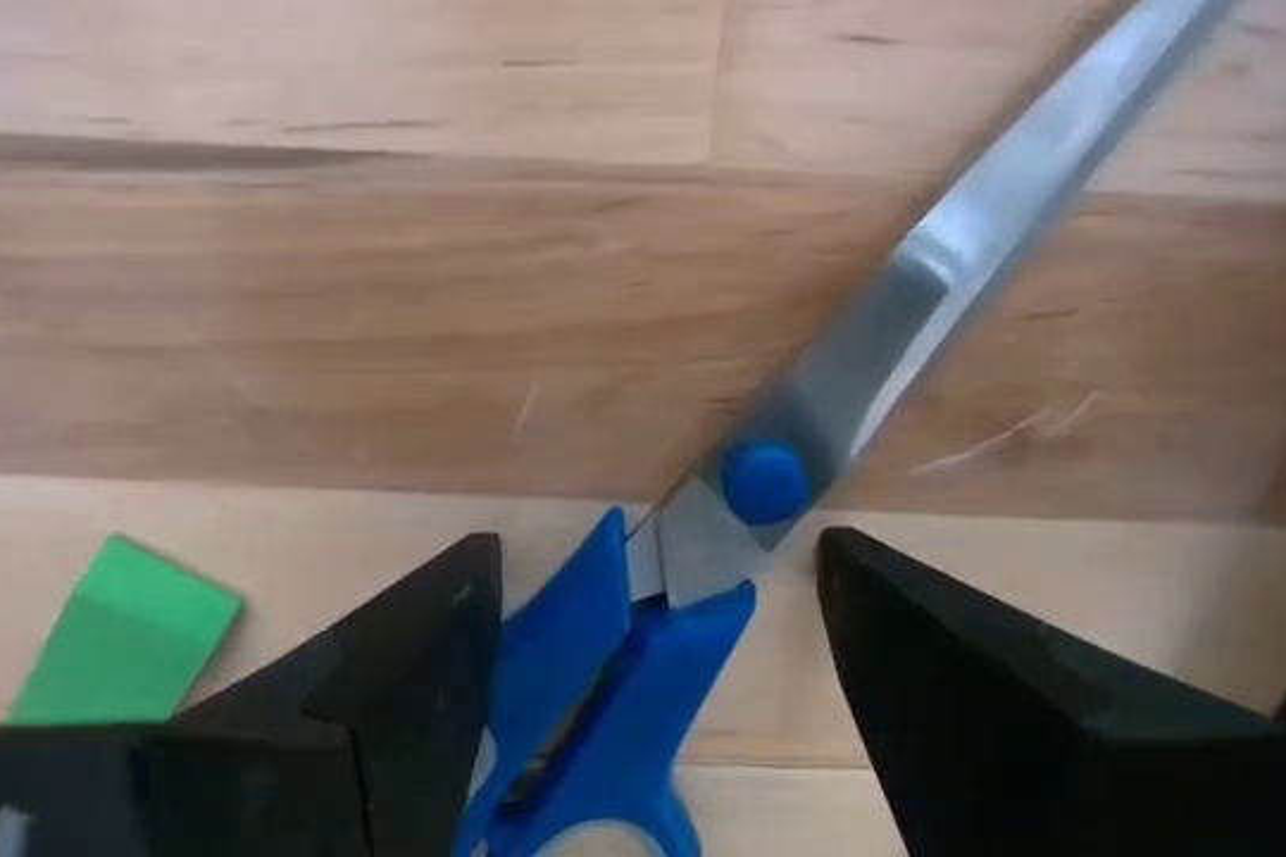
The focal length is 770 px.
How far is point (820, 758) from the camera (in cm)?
13.2
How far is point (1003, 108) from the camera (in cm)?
8.2
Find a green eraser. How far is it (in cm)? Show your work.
Pixel: (146, 617)
Opposite edges: (58, 624), (186, 691)
Size in the image = √((186 - 58)² + (691 - 624)²) = 144 px
Physical size ≈ 2.2 cm
Distance = focal length × physical size / size in the image = 770 × 2.2 / 144 = 11.8 cm
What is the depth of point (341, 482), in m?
0.11
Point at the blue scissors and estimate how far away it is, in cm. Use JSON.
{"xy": [617, 643], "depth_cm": 11.1}
